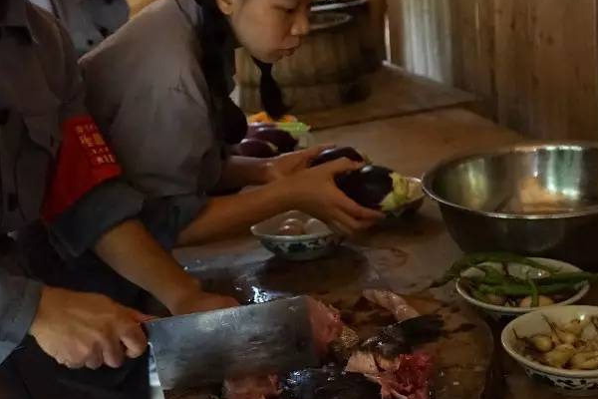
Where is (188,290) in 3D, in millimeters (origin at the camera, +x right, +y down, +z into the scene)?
(-190, 156, 1690)

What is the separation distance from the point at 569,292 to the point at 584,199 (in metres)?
0.48

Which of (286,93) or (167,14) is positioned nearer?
(167,14)

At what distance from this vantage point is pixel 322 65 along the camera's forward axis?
3.44 metres

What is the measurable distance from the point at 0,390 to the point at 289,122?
145cm

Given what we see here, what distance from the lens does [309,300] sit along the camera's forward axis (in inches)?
56.1

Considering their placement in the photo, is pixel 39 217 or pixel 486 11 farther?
pixel 486 11

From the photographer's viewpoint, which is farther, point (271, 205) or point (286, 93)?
point (286, 93)

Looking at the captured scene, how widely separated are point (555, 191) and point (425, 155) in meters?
0.68

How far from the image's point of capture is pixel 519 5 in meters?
3.13

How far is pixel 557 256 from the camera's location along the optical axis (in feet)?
5.91

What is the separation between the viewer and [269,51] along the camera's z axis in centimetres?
194

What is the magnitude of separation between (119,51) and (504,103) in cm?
181

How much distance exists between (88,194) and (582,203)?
42.5 inches

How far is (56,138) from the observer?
65.6 inches

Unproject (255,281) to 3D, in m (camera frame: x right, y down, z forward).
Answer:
(-0.09, 0.16, 1.94)

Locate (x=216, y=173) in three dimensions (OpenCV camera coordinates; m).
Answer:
(-0.17, -0.06, 2.03)

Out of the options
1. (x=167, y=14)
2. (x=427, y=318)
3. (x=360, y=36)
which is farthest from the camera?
(x=360, y=36)

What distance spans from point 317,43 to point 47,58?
70.9 inches

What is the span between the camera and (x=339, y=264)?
6.60 ft

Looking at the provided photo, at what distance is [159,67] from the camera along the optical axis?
1.83m

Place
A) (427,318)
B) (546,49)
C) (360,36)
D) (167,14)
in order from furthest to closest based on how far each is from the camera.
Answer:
(360,36), (546,49), (167,14), (427,318)

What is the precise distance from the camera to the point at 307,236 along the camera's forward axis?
200cm
